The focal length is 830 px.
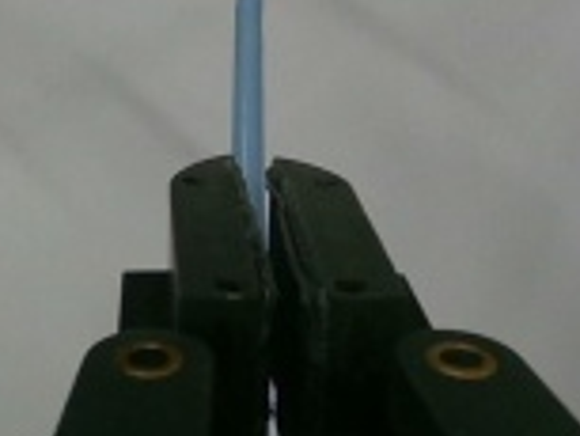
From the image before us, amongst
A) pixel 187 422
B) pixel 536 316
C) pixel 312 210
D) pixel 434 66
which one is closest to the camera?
pixel 187 422

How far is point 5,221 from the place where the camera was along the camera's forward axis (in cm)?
18.2

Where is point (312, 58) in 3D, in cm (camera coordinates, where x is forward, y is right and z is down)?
(19.8, 0.5, -3.8)

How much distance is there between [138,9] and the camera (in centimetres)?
20.8

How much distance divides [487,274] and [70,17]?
4.74 inches

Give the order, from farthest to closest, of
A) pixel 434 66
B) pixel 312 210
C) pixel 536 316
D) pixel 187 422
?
pixel 434 66 → pixel 536 316 → pixel 312 210 → pixel 187 422

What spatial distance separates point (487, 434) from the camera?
6.5cm

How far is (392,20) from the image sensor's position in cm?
20.2

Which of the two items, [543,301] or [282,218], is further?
[543,301]

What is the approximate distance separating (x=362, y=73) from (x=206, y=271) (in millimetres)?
122

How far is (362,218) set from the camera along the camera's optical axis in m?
0.094

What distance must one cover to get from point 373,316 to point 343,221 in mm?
16

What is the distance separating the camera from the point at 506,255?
17.5 cm

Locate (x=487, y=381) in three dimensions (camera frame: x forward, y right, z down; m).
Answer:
(0.072, 0.016, 0.013)

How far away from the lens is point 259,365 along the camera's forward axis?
0.263ft

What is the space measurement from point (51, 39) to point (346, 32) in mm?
75

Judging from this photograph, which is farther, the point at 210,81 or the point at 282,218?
the point at 210,81

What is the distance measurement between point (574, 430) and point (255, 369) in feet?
0.093

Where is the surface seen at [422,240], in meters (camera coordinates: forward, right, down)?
(0.176, 0.027, 0.004)

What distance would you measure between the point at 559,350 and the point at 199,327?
0.349 ft

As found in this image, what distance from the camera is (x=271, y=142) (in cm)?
18.9

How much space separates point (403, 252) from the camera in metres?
0.176

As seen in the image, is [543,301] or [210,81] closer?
[543,301]
